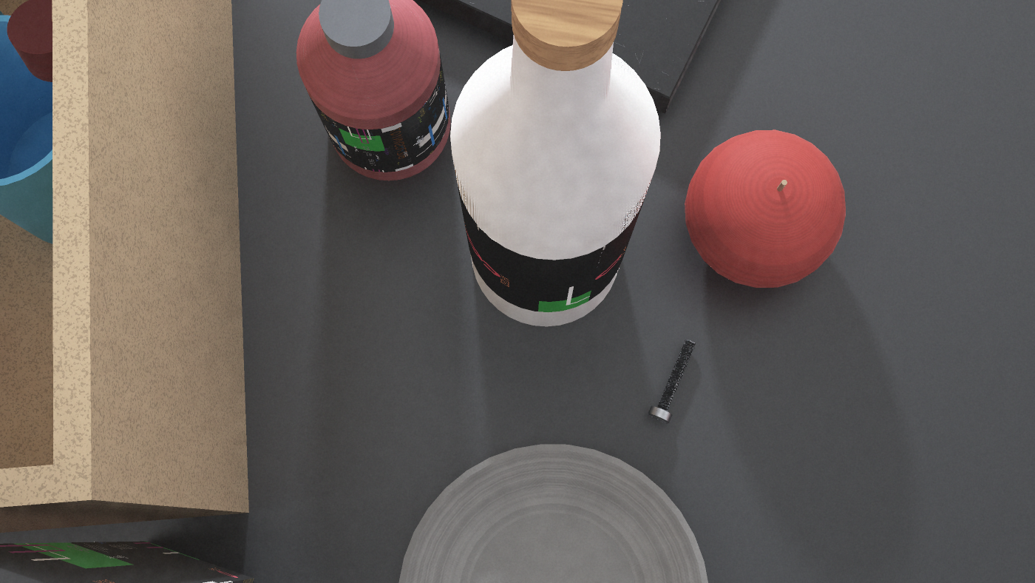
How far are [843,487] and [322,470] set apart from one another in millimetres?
258

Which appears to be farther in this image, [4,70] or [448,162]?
[448,162]

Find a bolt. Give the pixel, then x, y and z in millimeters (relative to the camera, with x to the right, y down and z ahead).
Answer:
[672,385], at (77, 46, 593)

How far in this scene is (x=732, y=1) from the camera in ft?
2.107

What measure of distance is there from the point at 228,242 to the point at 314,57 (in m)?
0.116

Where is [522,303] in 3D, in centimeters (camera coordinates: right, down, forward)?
(0.2, 0.6, 55.7)

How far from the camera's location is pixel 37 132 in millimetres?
622

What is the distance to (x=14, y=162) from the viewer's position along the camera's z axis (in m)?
0.619

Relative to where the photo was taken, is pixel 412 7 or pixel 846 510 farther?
pixel 846 510

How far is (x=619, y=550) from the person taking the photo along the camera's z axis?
1.907 feet

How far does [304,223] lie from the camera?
0.619 m

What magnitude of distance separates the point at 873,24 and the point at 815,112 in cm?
5.9

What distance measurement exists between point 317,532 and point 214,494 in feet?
0.251

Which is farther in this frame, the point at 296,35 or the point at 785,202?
the point at 296,35

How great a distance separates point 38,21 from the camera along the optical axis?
19.60 inches

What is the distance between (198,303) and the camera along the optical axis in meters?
0.524

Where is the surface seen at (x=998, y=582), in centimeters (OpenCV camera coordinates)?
(23.3, 14.1, 58.2)

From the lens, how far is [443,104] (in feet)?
1.913
